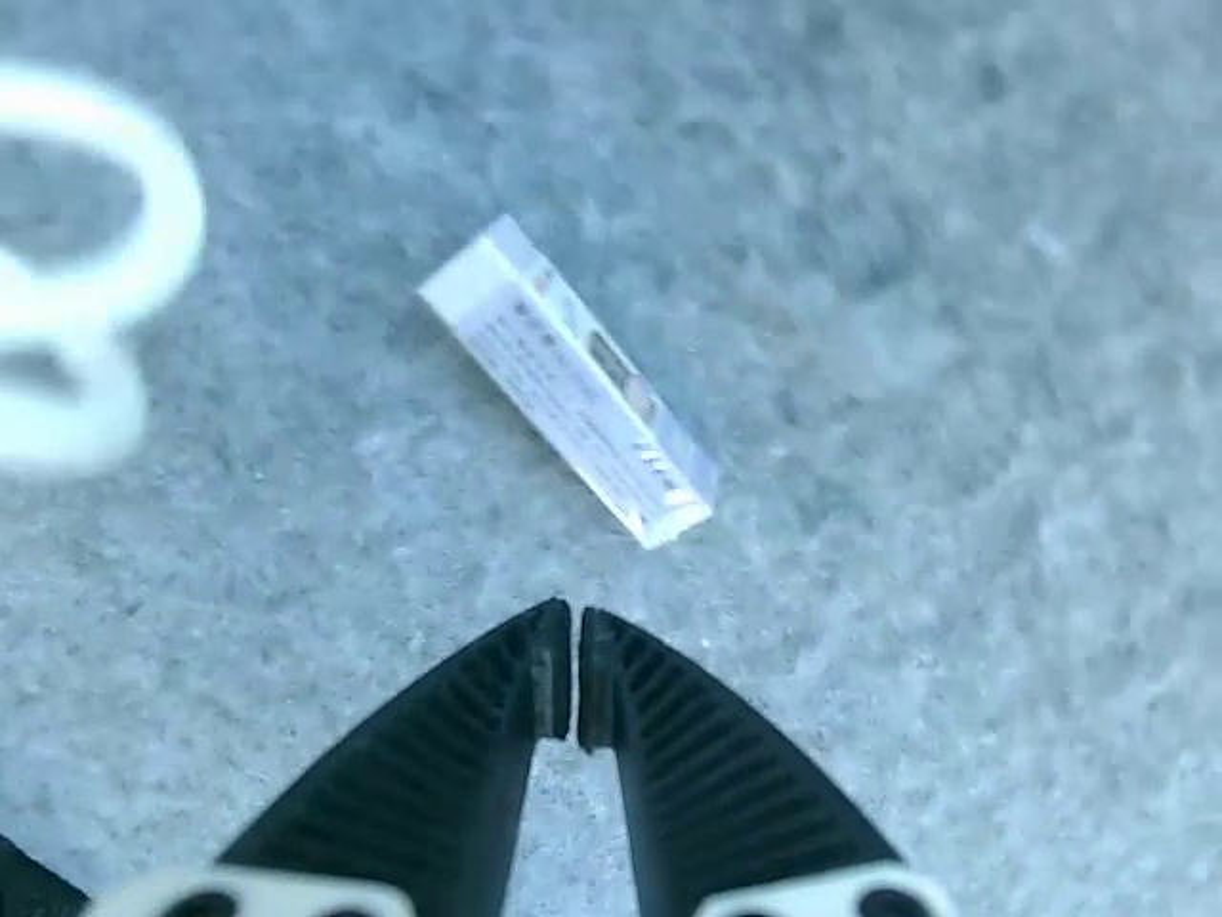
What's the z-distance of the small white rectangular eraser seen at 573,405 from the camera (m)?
0.145

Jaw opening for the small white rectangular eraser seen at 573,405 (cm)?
2.0

